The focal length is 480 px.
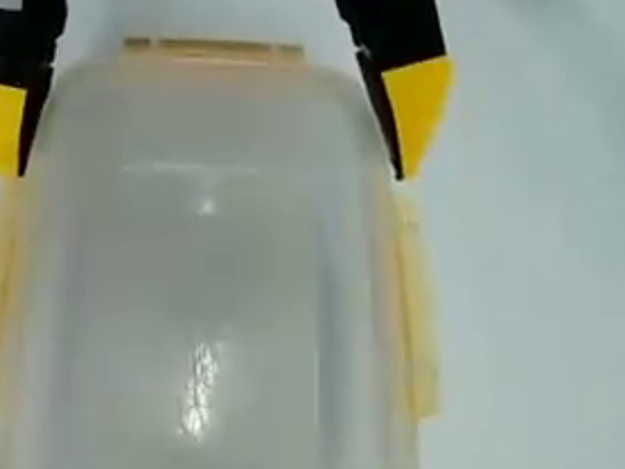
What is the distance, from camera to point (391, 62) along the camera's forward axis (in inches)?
4.87

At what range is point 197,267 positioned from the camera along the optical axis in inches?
7.85

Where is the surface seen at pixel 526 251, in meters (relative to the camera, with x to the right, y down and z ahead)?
(0.118, 0.004, 0.245)

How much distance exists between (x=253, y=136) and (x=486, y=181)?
0.432 ft

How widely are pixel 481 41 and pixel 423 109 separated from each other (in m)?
0.255

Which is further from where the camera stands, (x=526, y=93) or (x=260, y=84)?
(x=526, y=93)

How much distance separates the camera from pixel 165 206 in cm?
20.7

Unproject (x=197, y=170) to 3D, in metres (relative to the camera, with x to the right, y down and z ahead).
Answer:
(-0.052, -0.030, 0.215)

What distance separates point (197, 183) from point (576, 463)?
0.231 metres

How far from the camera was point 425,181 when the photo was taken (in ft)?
0.810

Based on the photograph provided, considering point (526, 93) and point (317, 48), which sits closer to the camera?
point (317, 48)

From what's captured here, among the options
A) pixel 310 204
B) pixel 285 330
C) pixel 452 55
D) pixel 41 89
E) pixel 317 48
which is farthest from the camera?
pixel 452 55

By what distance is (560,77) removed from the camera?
35.0 centimetres

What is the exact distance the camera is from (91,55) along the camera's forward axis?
0.245m

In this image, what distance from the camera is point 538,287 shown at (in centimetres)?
23.6

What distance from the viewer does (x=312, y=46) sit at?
282 millimetres

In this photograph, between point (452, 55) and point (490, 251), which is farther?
point (452, 55)

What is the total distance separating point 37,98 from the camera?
11.7 cm

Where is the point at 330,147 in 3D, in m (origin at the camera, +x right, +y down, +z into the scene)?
(0.010, -0.042, 0.231)

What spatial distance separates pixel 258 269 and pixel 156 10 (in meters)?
0.189

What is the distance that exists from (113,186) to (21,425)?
0.113 m

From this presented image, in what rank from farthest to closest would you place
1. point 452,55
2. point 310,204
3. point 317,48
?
point 452,55, point 317,48, point 310,204

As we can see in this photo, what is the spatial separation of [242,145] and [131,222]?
0.063m
